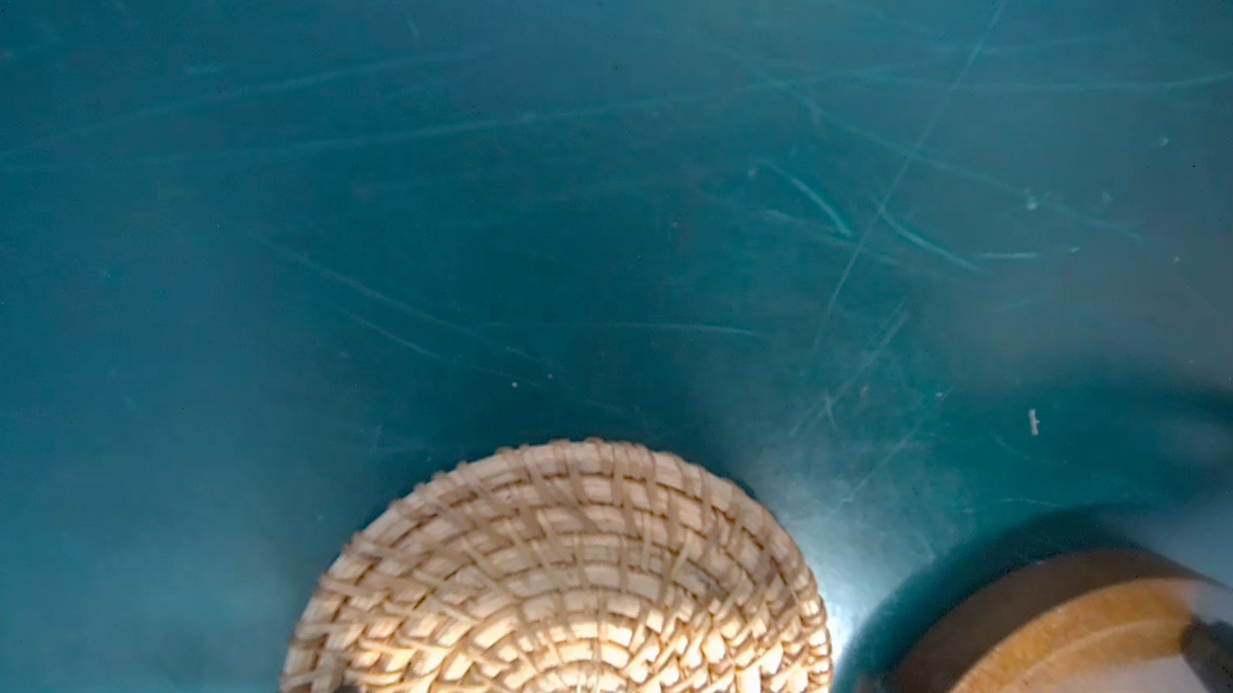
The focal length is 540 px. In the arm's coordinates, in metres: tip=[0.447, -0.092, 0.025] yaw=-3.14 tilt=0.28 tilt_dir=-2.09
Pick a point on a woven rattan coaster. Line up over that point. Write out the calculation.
Woven rattan coaster: at (572, 614)
Going straight down, the gripper lands at: (610, 656)
Gap right in the picture ≈ -0.006 m
Gap up in the picture ≈ 0.009 m
Picture right, in the arm's axes = (cos(yaw), sin(yaw)) = (cos(-3.14), sin(-3.14)) = (-1.000, -0.002)
Picture up, in the arm's axes = (-sin(yaw), cos(yaw)) = (0.002, -1.000)
Move = gap right × picture right + gap up × picture up = -0.006 × (-1.000, -0.002) + 0.009 × (0.002, -1.000) = (0.006, -0.009) m
Goal = tip + move = (0.447, -0.092) + (0.006, -0.009) = (0.453, -0.101) m
Distance to move = √(0.006² + (-0.009)²) = 0.011 m
Lined up to begin with (within 0.02 m)? 0.011 < 0.02, so yes
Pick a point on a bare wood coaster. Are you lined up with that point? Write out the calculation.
Bare wood coaster: at (1047, 677)
Going straight down, the gripper lands at: (610, 656)
Gap right in the picture ≈ 0.091 m
Gap up in the picture ≈ -0.013 m
Picture right, in the arm's axes = (cos(yaw), sin(yaw)) = (cos(-3.14), sin(-3.14)) = (-1.000, -0.002)
Picture up, in the arm's axes = (-sin(yaw), cos(yaw)) = (0.002, -1.000)
Move = gap right × picture right + gap up × picture up = 0.091 × (-1.000, -0.002) + (-0.013) × (0.002, -1.000) = (-0.091, 0.013) m
Goal = tip + move = (0.447, -0.092) + (-0.091, 0.013) = (0.356, -0.079) m
Distance to move = √((-0.091)² + 0.013²) = 0.092 m
Lined up (within 0.02 m)? 0.092 ≥ 0.02, so no
